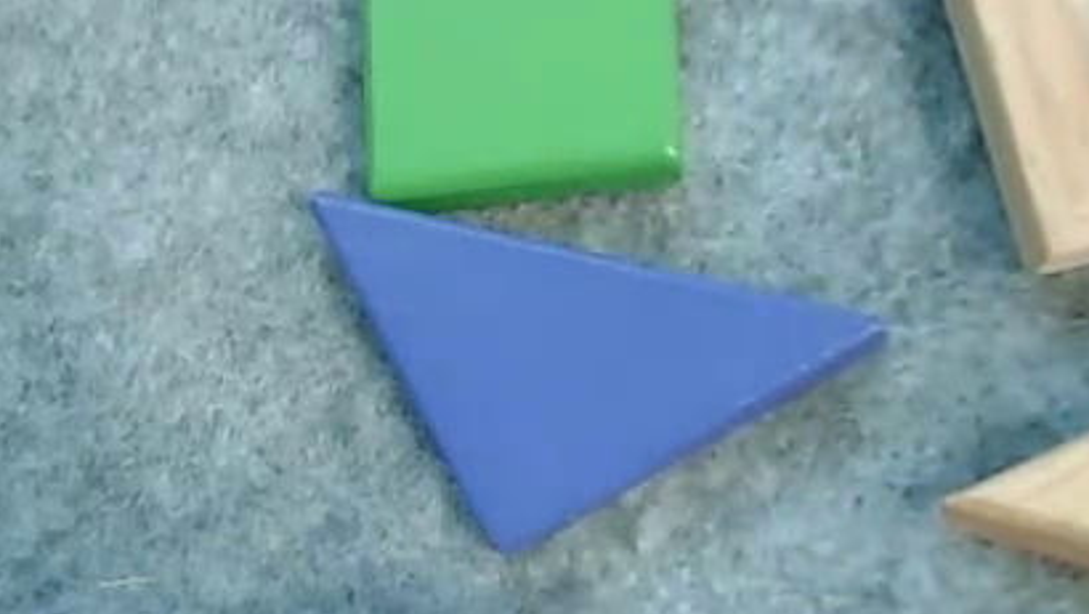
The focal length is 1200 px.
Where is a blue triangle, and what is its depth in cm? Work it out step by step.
Pixel: (567, 368)
Opposite edges: (537, 542), (600, 257)
Size in pixels = sqrt((600 - 537)^2 + (542 - 257)^2) = 292 px
True size ≈ 3.1 cm
Distance from the camera = focal length * true size / size in pixels = 1200 * 3.1 / 292 = 12.7 cm
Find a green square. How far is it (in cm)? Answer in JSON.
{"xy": [524, 30], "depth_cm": 13.0}
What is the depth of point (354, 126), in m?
0.143
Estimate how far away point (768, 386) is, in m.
0.123
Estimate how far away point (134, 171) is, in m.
0.148
